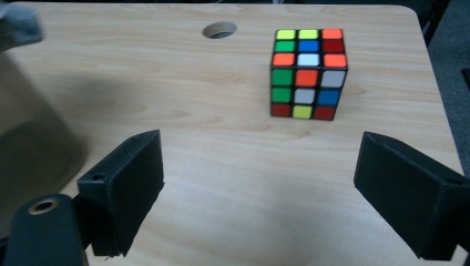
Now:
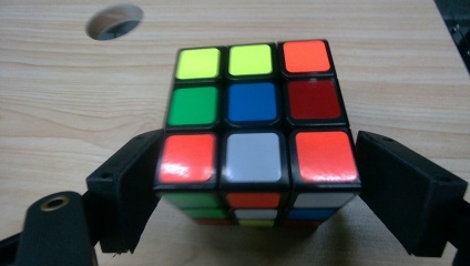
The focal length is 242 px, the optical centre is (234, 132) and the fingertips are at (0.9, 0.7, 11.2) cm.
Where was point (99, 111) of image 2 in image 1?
[214, 70]
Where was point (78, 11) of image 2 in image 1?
[196, 23]
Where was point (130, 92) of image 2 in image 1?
[231, 63]
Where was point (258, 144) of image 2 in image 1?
[310, 56]
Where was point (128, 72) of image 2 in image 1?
[229, 54]
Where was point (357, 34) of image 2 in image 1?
[368, 44]
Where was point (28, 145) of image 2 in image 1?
[177, 82]
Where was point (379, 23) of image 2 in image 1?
[382, 39]
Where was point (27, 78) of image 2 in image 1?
[170, 54]
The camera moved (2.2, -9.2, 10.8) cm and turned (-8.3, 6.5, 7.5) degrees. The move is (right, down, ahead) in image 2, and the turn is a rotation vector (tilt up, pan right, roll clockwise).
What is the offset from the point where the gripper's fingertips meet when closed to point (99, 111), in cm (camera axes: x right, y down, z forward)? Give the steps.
Same point in image 1: (214, 70)
Lens distortion: small
With the camera's turn undone = (214, 70) rotated by (8.3, -6.5, -7.5) degrees = (173, 35)
Disparity in y = 35 - 111 = -76 px
Pixels from centre = 35 - 132 = -97 px
Depth = (focal length × move down - pixels from centre × move ahead) / disparity = (242 × (-9.2) - (-97) × 10.8) / (-76) = (-2226.4 - (-1047.6)) / (-76) = -1178.8 / (-76) = 15.5 cm
Right of the camera = (x - centre x) × depth / focal length = (99 - 234) × 15.5 / 242 = -8.6 cm
Down from the camera = (y - centre y) × depth / focal length = (111 - 132) × 15.5 / 242 = -1.3 cm
Offset = (right, down, depth) - fingertips = (-8.6, -1.3, 15.5) - (0.9, 0.7, 11.2) = (-9.5, -2.0, 4.3) cm
Is that point where the fingertips would close? no
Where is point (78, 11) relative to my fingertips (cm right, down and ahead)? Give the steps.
Same point in image 1: (196, 23)
Lens distortion: small
With the camera's turn undone = (196, 23) rotated by (8.3, -6.5, -7.5) degrees = (145, -18)
Disparity in x = 145 - 78 = 67 px
Pixels from centre = 145 - 234 = -89 px
Depth = (focal length × move right - pixels from centre × move ahead) / disparity = (242 × 2.2 - (-89) × 10.8) / 67 = (532.4 - (-961.2)) / 67 = 1493.6 / 67 = 22.3 cm
Right of the camera ≈ -14.6 cm
Down from the camera ≈ -11.4 cm
Offset = (right, down, depth) - fingertips = (-14.6, -11.4, 22.3) - (0.9, 0.7, 11.2) = (-15.5, -12.1, 11.1) cm
Is that point where the fingertips would close? no
